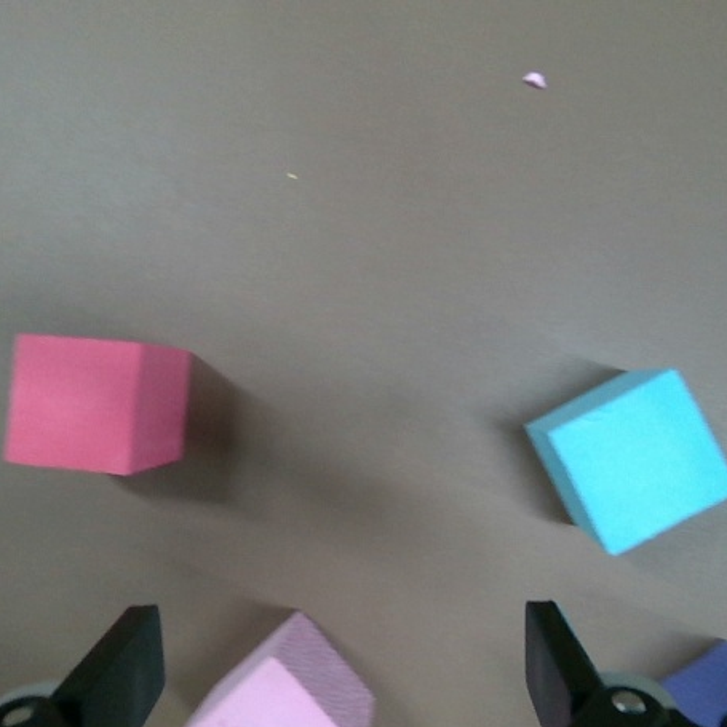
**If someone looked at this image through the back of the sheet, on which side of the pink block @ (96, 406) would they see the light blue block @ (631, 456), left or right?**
Left

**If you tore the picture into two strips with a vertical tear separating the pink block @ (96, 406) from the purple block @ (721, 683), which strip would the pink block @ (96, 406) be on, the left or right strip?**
Left

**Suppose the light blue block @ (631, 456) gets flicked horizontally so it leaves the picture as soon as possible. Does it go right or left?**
Right

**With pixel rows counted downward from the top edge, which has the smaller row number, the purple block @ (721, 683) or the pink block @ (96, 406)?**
The pink block

